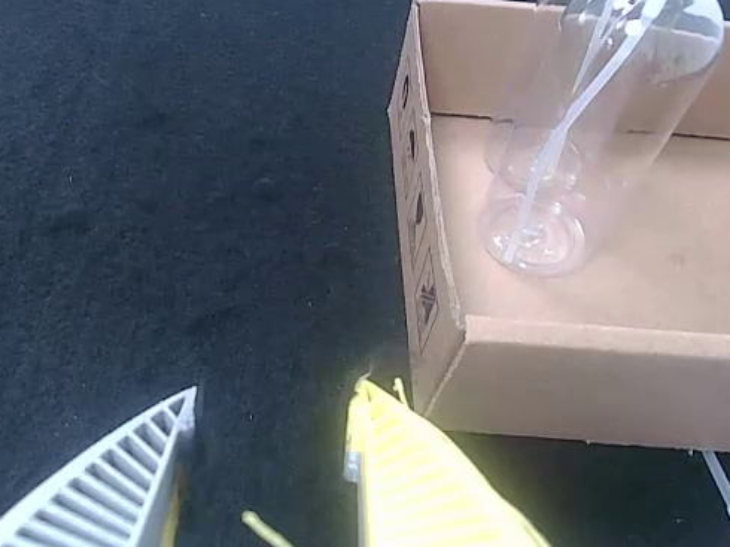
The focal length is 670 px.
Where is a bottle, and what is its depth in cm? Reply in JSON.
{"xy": [630, 60], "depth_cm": 17.5}
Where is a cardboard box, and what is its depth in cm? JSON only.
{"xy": [636, 348], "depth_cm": 16.0}
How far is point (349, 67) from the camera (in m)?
0.293
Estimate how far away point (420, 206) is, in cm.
20.7
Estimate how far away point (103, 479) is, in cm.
9.9
